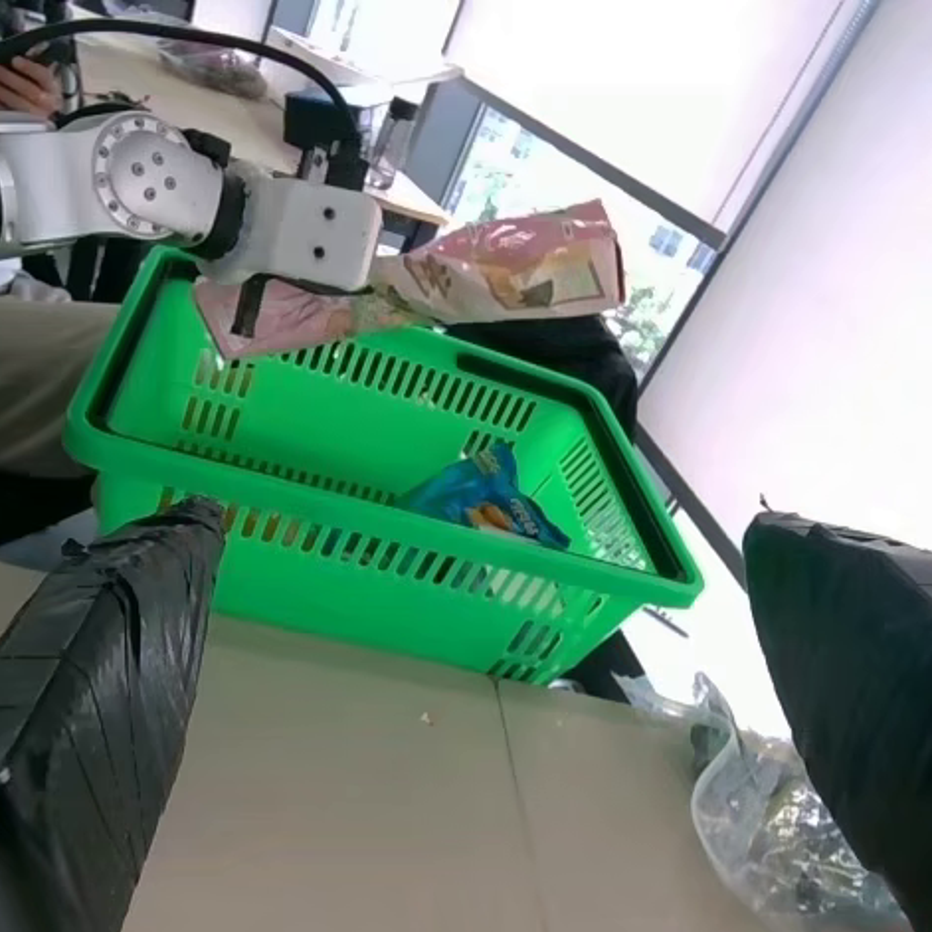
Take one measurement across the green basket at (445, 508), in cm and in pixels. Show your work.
Physical size ≈ 36.8 cm
Edge pixels: (78, 393), (699, 588)
Size in pixels = sqrt((699 - 78)^2 + (588 - 393)^2) = 651 px
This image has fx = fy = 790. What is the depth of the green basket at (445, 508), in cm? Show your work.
Depth = focal length * physical size / size in pixels = 790 * 36.8 / 651 = 44.7 cm
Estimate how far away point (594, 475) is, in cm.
65.0
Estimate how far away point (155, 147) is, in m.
0.342
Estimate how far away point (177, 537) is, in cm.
8.9
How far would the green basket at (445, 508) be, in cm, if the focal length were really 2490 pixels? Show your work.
Depth = focal length * physical size / size in pixels = 2490 * 36.8 / 651 = 140.8 cm
